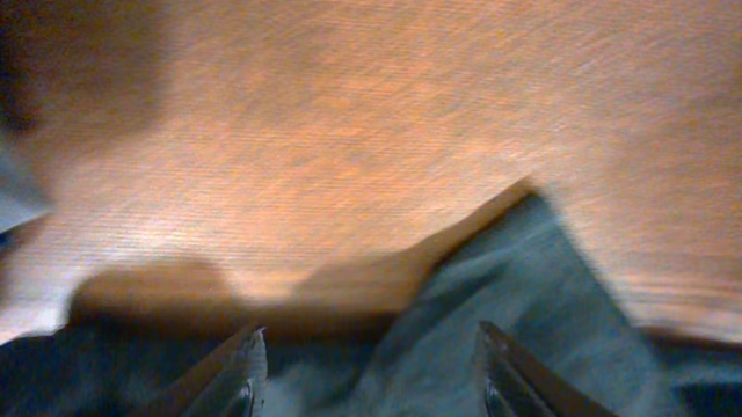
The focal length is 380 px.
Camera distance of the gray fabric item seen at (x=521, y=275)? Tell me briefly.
Looks like 171 mm.
